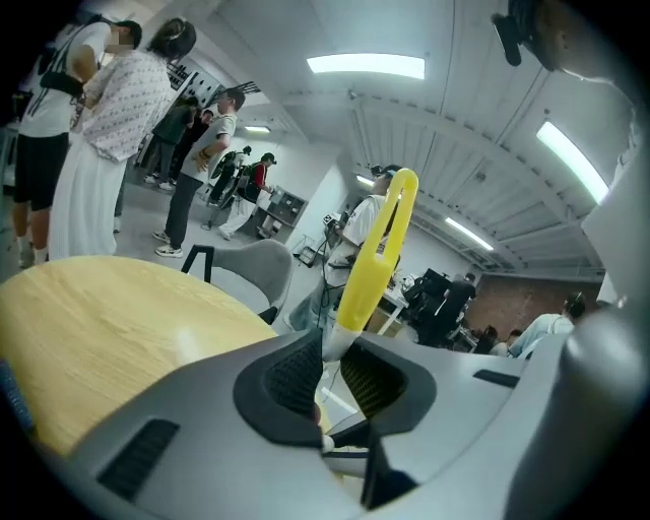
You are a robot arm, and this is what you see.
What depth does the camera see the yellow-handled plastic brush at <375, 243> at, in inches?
About 3 inches.

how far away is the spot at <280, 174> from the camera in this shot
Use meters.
About 3.40 meters.

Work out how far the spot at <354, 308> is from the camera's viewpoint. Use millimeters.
About 81 millimeters.

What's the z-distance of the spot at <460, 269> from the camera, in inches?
About 158 inches.

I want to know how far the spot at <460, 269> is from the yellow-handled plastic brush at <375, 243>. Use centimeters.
About 581 centimeters.

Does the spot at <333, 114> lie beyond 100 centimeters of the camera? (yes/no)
Yes.

